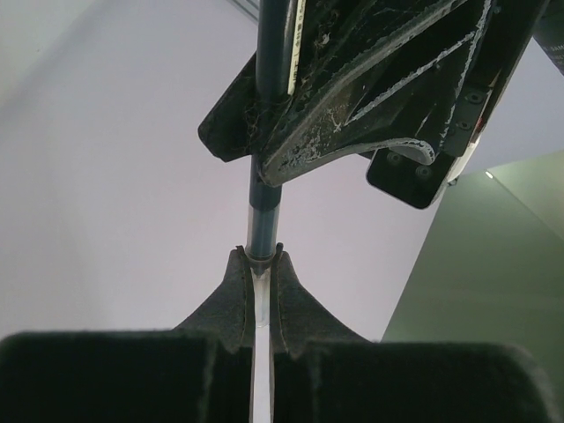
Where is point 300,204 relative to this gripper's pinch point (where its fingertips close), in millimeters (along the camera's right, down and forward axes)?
(47, -32, 719)

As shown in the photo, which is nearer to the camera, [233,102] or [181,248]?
[233,102]

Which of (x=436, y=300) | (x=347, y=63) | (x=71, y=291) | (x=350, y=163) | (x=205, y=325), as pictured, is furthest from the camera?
(x=436, y=300)

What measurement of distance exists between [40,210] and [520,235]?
4.211 feet

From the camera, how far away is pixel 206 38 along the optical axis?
84.2 centimetres

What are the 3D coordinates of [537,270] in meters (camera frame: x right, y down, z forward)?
(0.795, 0.186, 1.206)

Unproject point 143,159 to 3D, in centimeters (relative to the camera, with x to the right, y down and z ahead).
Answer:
(-28.3, -10.5, 76.1)

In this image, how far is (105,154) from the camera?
2.408 feet

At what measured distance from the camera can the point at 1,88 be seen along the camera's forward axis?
628 mm

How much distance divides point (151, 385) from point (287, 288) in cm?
7.0

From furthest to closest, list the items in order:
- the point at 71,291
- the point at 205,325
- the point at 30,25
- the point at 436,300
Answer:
the point at 436,300, the point at 71,291, the point at 30,25, the point at 205,325

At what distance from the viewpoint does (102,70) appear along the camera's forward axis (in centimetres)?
74.9

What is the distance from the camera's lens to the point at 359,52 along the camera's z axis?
9.8 centimetres

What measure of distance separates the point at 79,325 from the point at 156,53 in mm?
569

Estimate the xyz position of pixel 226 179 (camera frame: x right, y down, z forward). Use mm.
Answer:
(-121, -70, 825)

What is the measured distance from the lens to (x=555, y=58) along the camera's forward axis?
20.0 centimetres

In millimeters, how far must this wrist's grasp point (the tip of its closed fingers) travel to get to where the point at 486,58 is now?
116

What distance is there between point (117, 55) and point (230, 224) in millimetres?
419

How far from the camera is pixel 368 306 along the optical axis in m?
0.908

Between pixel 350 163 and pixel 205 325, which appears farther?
pixel 350 163

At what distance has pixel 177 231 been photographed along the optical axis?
77.1 cm

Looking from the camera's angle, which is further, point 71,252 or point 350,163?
point 350,163

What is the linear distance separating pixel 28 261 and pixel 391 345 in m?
0.789

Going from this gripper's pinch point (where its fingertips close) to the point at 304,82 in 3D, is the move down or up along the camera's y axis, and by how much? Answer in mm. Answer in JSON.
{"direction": "up", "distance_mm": 50}

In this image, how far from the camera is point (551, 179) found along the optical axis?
3.475 ft

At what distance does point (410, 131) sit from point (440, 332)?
101.9cm

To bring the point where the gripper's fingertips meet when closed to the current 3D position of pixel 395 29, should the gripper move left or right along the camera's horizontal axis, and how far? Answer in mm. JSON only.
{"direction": "right", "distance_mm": 37}
